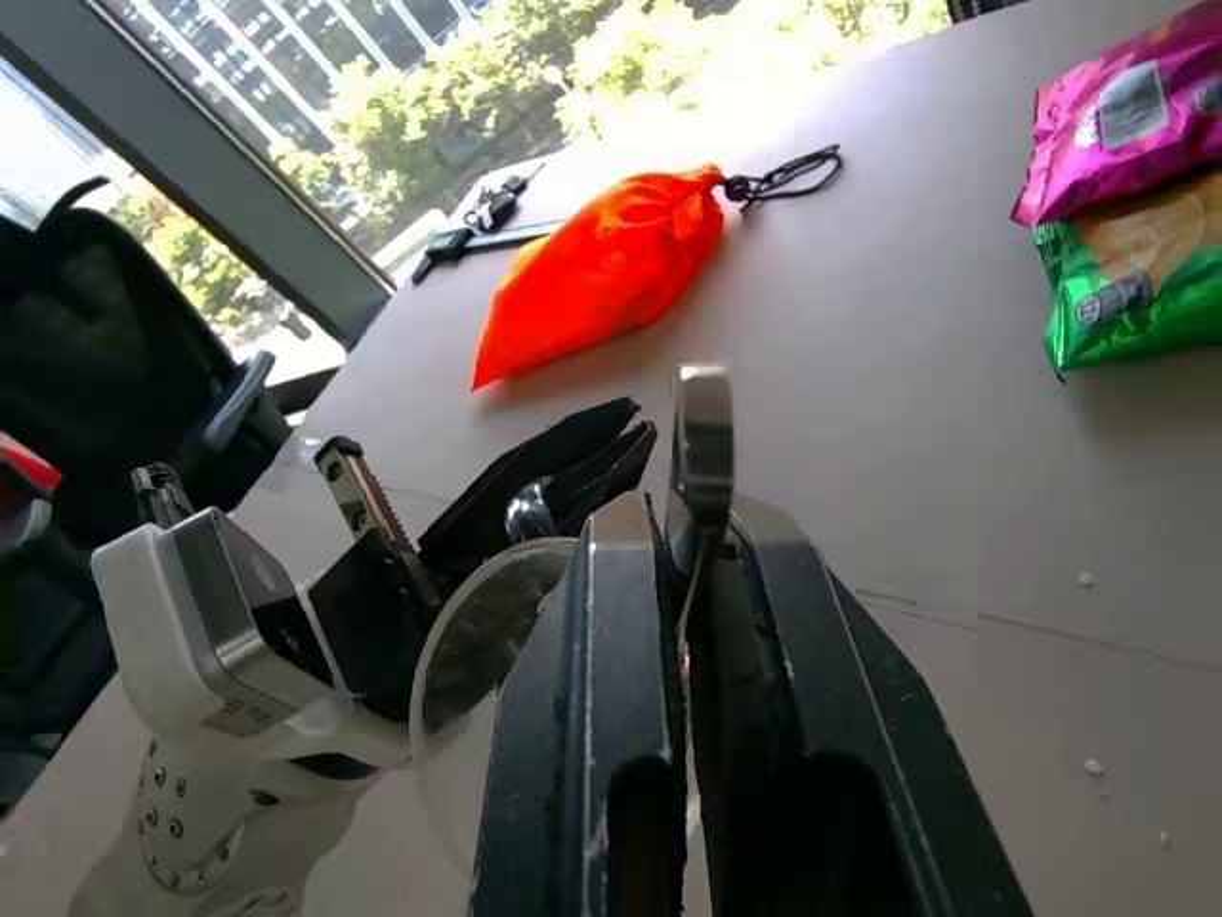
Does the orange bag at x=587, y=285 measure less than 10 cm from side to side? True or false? True
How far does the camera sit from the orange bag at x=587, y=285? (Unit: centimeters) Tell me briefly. The orange bag at x=587, y=285 lies at roughly 47.8 cm from the camera.
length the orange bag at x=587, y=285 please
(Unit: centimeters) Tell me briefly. The length of the orange bag at x=587, y=285 is about 19.6 cm.
